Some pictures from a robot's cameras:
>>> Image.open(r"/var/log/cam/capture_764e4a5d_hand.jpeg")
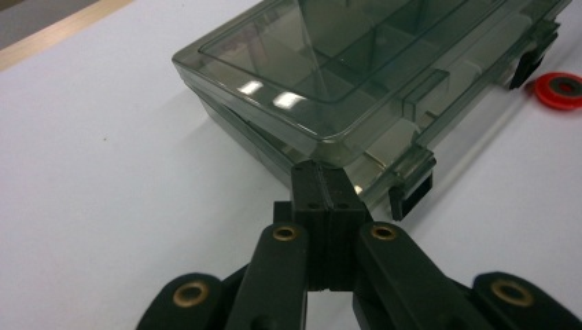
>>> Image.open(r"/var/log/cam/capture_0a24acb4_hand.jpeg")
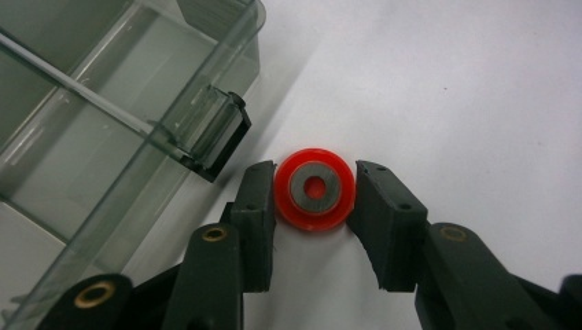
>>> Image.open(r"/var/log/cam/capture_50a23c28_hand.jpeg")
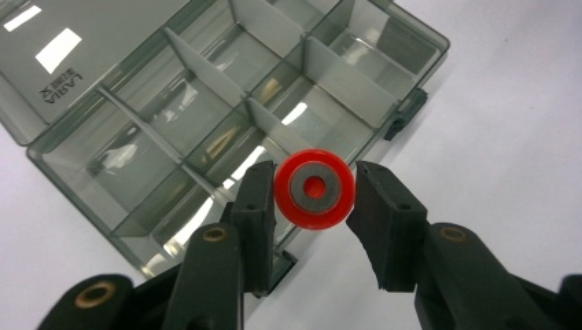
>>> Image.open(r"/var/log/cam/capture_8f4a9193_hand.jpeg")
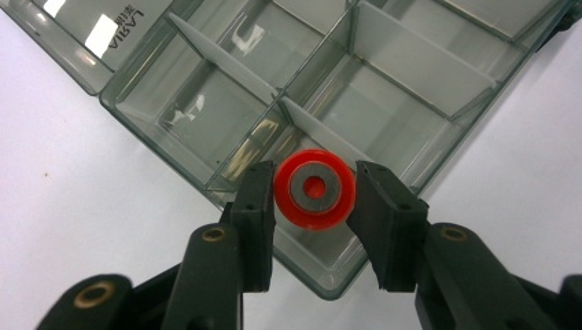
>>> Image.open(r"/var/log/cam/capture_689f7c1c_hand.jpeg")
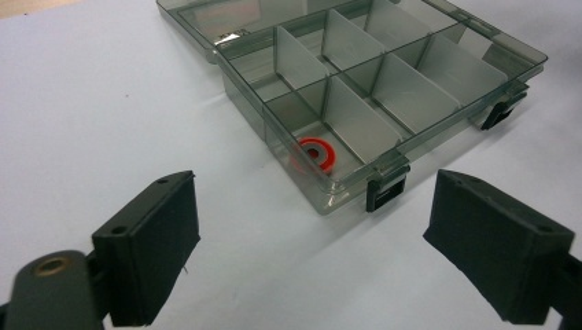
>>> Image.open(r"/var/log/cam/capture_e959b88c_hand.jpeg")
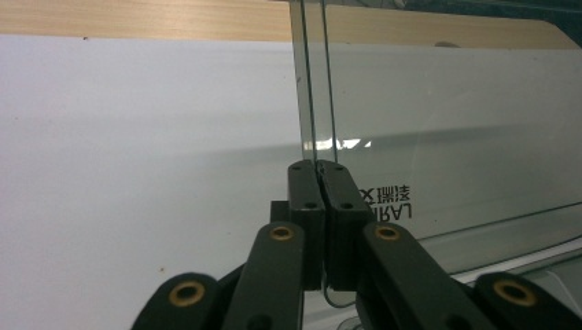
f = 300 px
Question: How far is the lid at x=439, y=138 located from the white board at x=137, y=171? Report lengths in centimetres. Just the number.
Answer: 18.2

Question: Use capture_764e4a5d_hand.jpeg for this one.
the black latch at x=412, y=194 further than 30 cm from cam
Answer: Nope

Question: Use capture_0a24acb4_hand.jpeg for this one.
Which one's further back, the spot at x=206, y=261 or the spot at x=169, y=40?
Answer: spot at x=169, y=40

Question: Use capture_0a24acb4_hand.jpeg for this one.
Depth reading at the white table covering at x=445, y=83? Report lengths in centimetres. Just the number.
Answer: 12.7

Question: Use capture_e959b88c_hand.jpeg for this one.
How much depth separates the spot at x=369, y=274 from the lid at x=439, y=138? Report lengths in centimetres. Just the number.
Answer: 12.7

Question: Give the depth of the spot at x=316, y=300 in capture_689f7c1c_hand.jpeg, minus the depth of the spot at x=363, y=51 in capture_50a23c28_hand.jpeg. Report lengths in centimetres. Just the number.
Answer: -5.8

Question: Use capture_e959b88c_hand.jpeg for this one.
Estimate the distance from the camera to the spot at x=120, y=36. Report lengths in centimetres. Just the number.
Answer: 23.5

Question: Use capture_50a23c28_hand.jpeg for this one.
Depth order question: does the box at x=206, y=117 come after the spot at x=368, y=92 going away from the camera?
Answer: Yep

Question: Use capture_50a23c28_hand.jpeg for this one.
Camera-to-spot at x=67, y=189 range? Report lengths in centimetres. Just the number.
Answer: 15.0

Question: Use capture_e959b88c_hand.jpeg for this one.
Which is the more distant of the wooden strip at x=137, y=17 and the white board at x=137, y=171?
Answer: wooden strip

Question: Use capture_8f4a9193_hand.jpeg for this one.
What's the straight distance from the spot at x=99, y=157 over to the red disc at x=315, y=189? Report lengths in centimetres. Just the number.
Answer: 14.1

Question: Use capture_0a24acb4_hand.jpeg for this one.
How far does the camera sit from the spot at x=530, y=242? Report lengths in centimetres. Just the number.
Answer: 11.3

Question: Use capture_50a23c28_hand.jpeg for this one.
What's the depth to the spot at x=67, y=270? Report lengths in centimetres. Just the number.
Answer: 17.6

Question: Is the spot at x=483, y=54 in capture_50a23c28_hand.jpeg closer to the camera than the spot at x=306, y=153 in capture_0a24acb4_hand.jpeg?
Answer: Nope

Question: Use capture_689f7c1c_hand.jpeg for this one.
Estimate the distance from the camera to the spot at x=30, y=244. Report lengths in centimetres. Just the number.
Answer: 15.7

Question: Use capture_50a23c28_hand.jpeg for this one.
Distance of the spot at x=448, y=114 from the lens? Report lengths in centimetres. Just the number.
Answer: 19.8

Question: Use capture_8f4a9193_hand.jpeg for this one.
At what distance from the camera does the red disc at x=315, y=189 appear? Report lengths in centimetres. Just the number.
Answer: 9.5

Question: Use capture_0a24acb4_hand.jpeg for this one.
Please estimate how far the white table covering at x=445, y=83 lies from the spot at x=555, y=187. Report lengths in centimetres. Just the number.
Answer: 6.0

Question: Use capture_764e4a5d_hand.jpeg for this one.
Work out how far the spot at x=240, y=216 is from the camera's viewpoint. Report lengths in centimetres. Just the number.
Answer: 16.2

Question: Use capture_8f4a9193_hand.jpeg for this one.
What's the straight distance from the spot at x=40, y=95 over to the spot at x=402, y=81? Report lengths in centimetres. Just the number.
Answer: 21.2

